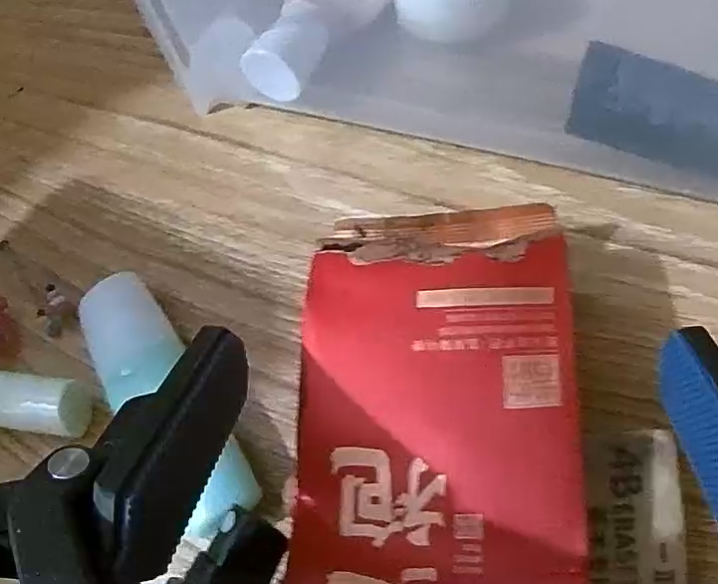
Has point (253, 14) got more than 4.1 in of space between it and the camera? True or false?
true

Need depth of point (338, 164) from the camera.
About 17.7 cm from the camera.

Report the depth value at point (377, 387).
Maybe 11.6 cm.

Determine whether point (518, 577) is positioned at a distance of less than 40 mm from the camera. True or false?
false

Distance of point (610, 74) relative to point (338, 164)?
It comes to 8.4 cm.

